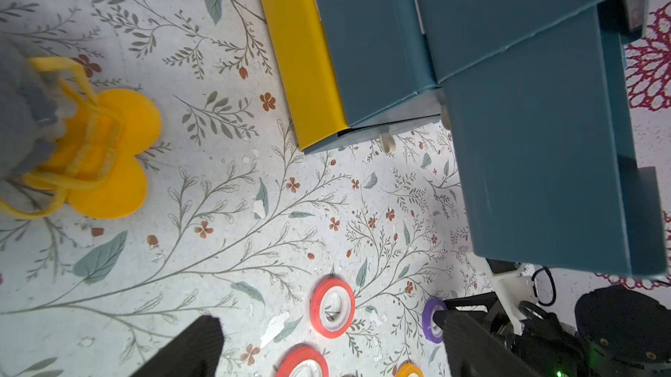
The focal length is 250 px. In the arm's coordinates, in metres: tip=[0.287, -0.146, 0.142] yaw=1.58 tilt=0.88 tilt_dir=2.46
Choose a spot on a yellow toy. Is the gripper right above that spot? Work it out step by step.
Yellow toy: at (112, 152)
Where the gripper would land: (236, 277)
Offset right in the image ≈ -0.083 m
Offset up in the image ≈ 0.083 m
Image right, in the arm's axes = (cos(yaw), sin(yaw)) = (cos(1.58), sin(1.58)) = (-0.009, 1.000)
Image up, in the arm's axes = (-sin(yaw), cos(yaw)) = (-1.000, -0.009)
Move = offset right × image right + offset up × image up = -0.083 × (-0.009, 1.000) + 0.083 × (-1.000, -0.009) = (-0.082, -0.084) m
Target = tip + move = (0.287, -0.146) + (-0.082, -0.084) = (0.205, -0.230) m
Distance to move = √((-0.082)² + (-0.084)²) = 0.117 m
Lined up (within 0.02 m)? 0.117 ≥ 0.02, so no
